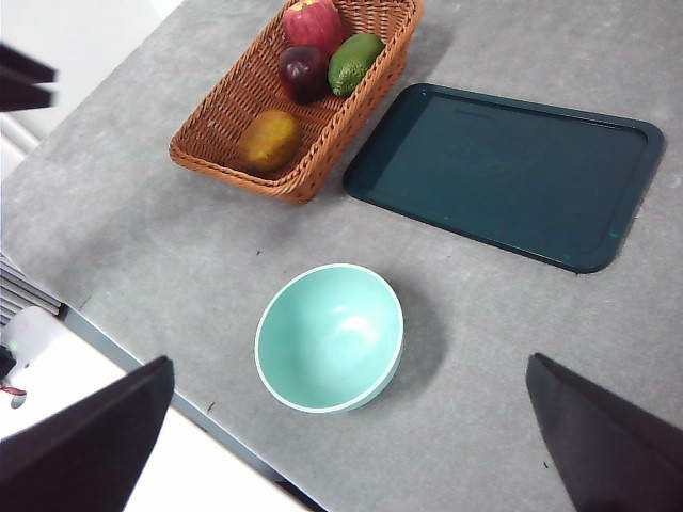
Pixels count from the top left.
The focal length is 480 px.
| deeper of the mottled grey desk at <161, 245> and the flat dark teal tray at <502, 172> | mottled grey desk |
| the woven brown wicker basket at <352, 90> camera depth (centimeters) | 53.0 |
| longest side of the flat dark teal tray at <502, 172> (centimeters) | 26.8 |
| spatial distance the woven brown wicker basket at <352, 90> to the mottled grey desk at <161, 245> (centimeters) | 27.7 |
